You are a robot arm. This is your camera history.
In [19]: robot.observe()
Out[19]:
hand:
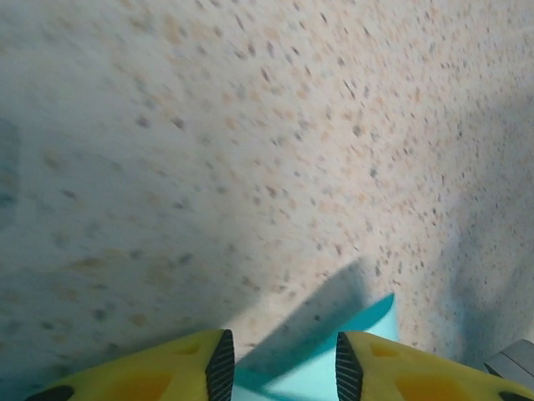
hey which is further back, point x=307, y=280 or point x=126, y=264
point x=307, y=280
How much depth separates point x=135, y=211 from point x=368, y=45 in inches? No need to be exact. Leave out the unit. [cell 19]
2
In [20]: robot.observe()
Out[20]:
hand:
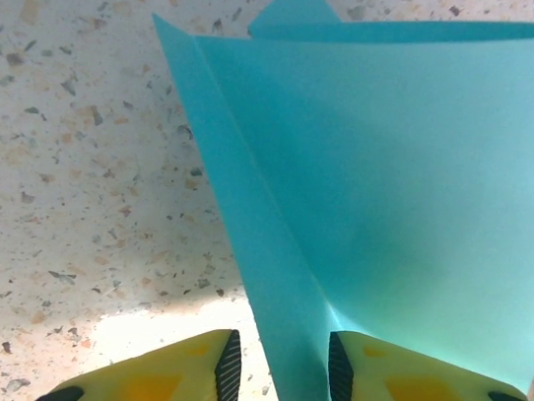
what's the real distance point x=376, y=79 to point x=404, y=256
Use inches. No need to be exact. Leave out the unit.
2
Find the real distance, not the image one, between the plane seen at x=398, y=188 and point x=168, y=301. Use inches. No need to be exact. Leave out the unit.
3
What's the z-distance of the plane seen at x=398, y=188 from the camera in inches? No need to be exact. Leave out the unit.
4
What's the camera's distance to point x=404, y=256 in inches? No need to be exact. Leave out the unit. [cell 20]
4
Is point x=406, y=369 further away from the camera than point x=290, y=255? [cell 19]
No
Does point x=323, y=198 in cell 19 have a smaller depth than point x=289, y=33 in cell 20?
No
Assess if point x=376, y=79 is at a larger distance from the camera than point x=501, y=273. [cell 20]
No
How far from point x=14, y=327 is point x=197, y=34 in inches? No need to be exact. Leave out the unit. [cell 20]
4
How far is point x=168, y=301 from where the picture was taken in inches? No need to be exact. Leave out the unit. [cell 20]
4
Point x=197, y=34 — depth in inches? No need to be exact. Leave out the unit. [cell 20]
4
